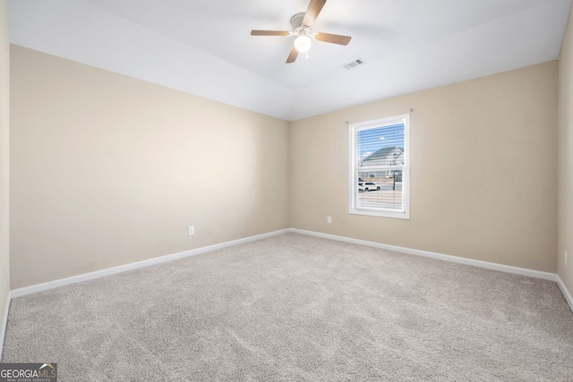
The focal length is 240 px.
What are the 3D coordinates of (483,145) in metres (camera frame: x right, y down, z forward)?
(2.50, -0.58, 3.03)

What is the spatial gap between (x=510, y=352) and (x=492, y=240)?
1.90 metres

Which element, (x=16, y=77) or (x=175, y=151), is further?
(x=175, y=151)

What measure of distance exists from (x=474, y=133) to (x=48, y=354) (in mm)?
4594

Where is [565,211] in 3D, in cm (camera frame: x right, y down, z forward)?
(264, 20, 226)

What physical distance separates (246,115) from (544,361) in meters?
4.46

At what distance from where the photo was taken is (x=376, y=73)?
3.44 metres

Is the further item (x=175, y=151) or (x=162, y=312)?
(x=175, y=151)

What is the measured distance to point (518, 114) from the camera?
281 cm

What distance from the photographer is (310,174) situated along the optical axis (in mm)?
4926

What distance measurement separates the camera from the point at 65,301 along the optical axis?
220cm

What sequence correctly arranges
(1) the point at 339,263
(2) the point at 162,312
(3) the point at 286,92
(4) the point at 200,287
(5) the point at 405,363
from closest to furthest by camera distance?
(5) the point at 405,363 < (2) the point at 162,312 < (4) the point at 200,287 < (1) the point at 339,263 < (3) the point at 286,92

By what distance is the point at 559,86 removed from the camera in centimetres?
257

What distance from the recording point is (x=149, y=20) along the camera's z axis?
245 centimetres

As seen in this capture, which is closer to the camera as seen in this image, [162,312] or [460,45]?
[162,312]

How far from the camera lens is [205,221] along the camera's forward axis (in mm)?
3824

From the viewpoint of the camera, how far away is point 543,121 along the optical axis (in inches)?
105

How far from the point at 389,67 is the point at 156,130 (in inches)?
130

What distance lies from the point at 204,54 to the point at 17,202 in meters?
2.55

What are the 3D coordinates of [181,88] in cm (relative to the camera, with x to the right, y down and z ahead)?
(-150, -147, 341)

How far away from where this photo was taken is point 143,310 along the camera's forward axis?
2055 millimetres

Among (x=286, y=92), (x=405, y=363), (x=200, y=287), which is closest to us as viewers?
(x=405, y=363)

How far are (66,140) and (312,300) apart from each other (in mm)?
3050
